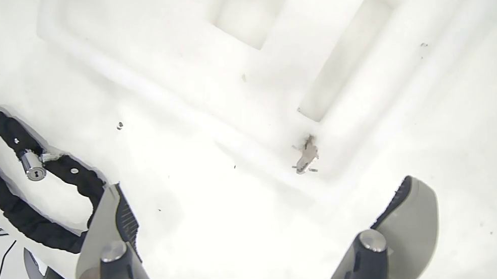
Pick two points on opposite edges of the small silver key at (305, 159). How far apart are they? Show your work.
Real size ≈ 2.9 cm
Opposite edges: (304, 172), (307, 138)
Size in pixels = √((307 - 304)² + (172 - 138)²) = 34 px
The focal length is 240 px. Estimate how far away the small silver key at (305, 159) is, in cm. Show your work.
Depth = focal length × real size / size in pixels = 240 × 2.9 / 34 = 20.5 cm
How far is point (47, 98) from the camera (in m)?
0.264
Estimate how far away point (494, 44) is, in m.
0.171
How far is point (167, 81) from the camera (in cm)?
20.1
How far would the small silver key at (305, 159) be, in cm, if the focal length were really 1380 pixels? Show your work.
Depth = focal length × real size / size in pixels = 1380 × 2.9 / 34 = 117.7 cm
